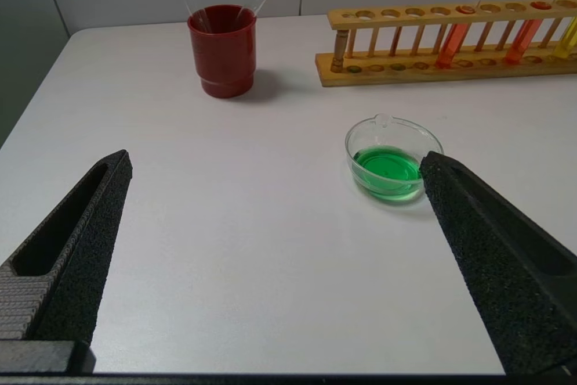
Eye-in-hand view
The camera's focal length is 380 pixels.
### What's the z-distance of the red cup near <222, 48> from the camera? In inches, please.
16.8 in from the camera.

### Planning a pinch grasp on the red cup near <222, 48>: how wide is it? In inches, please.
Maybe 2.9 in.

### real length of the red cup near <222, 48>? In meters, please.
It comes to about 0.117 m.

